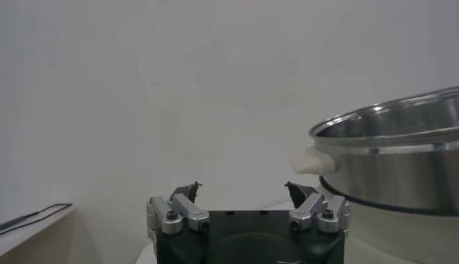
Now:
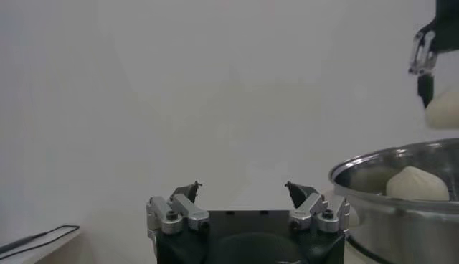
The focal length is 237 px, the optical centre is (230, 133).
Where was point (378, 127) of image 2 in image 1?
[360, 91]
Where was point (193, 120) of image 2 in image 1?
[177, 92]
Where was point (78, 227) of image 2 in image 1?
[70, 204]
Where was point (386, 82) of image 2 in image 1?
[367, 46]
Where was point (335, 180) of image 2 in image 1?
[315, 136]
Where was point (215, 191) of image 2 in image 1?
[204, 162]
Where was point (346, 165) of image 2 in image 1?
[327, 123]
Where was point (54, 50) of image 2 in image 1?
[25, 24]
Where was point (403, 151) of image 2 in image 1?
[380, 109]
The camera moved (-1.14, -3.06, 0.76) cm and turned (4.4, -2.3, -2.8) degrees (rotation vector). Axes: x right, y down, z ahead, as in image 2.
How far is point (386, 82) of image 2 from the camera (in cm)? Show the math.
Same point in image 1: (367, 46)
Lens distortion: small
Corrected for the turn = (367, 46) rotated by (-4.4, 2.3, 2.8) degrees = (380, 71)
Disparity in y = 71 - 82 = -11 px
Pixels from centre = 71 - 133 = -62 px
Depth = (focal length * move down - pixels from centre * move ahead) / disparity = (237 * (-3.06) - (-62) * 0.76) / (-11) = (-725.22 - (-47.12)) / (-11) = -678.1 / (-11) = 61.6 cm
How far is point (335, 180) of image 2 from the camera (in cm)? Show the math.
Same point in image 1: (315, 136)
Lens distortion: small
Corrected for the turn = (315, 136) rotated by (-4.4, 2.3, 2.8) degrees = (326, 159)
Disparity in y = 159 - 180 = -21 px
Pixels from centre = 159 - 133 = 26 px
Depth = (focal length * move down - pixels from centre * move ahead) / disparity = (237 * (-3.06) - 26 * 0.76) / (-21) = (-725.22 - 19.76) / (-21) = -744.98 / (-21) = 35.5 cm
